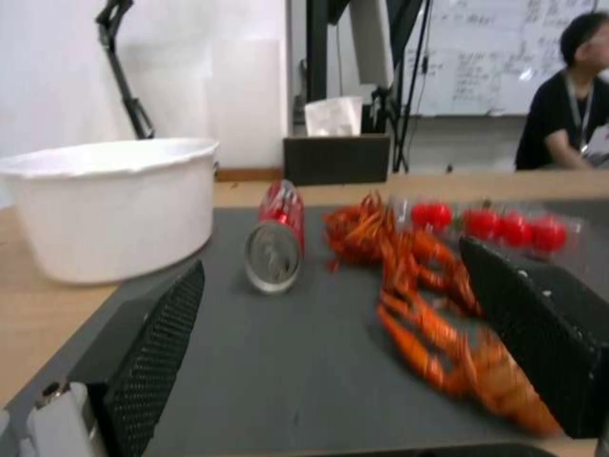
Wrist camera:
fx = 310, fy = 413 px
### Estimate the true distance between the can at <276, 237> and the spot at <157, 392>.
roughly 19.7 cm

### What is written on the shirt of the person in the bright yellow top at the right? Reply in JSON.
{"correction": "The person at the right is wearing a black top, not a bright yellow one.", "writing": null}

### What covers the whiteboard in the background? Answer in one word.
Handwriting

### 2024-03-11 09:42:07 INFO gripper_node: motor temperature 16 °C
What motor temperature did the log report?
16 °C

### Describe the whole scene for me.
A gripper reaches over a table with a dark mat, where a red can lies on its side beside red crayfish and a clear pack of round red items. A large white tub sits on the left. Behind the table are a tissue box, some dark stands, a whiteboard and a person in black.

